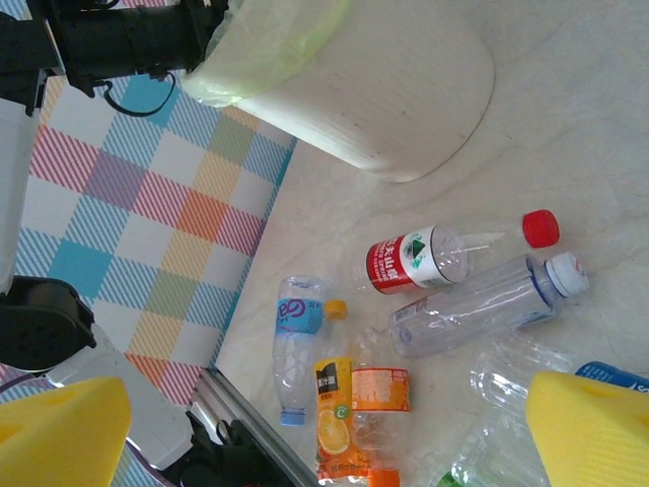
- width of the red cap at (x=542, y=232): 2.8 centimetres
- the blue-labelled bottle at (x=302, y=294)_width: 5.5 centimetres
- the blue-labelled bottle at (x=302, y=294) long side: 20.0 centimetres
